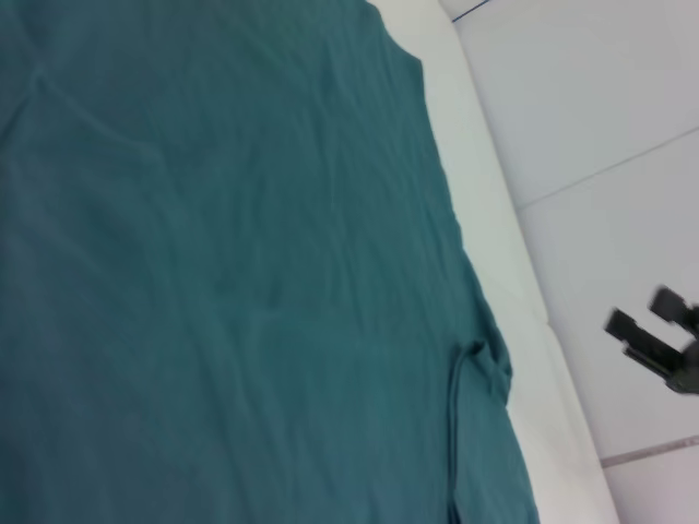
Prompt: how far the spot at pixel column 399, row 307 from the spot at pixel column 388, row 138
[millimetres]
Response: 193 millimetres

Prompt: How far away from the viewer does the spot at pixel column 186, row 43 sit (millimetres)?
Response: 370 millimetres

Prompt: in the picture how much farther away the spot at pixel column 654, row 23 is than the spot at pixel column 56, row 444
[millimetres]
Response: 738 millimetres

Prompt: Quick one: depth of the spot at pixel column 399, row 307 (millimetres)?
Response: 473 millimetres

Prompt: The spot at pixel column 360, row 140 is how far from the camera (millimetres)?
Response: 540 millimetres

Prompt: closest to cam between the spot at pixel column 388, row 138 and the spot at pixel column 495, row 61?
Response: The spot at pixel column 388, row 138

Prompt: How far is the spot at pixel column 360, row 140 located from the spot at pixel column 186, row 43 (millimetres)?
Response: 199 millimetres

Prompt: Determine the distance from the spot at pixel column 56, row 444 to the spot at pixel column 495, row 61. [millimetres]
Response: 1018 millimetres

